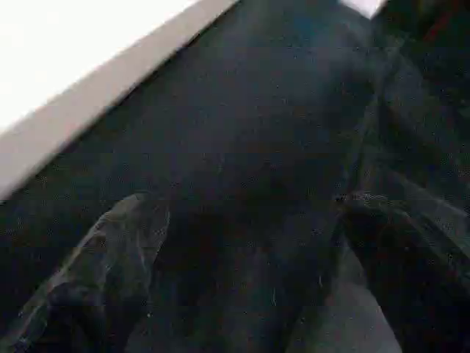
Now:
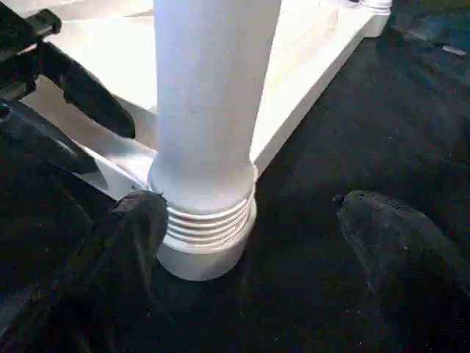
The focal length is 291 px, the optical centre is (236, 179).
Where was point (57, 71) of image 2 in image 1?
out of view
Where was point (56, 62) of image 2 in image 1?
out of view
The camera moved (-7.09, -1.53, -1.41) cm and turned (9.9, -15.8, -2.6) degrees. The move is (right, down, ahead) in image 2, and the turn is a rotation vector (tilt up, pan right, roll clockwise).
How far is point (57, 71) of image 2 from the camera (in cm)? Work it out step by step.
Same point in image 1: out of view, so can't triangulate
Depth by eye: about 20.4 cm
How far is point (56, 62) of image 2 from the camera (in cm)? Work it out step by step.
Same point in image 1: out of view, so can't triangulate
Depth by eye: about 20.0 cm
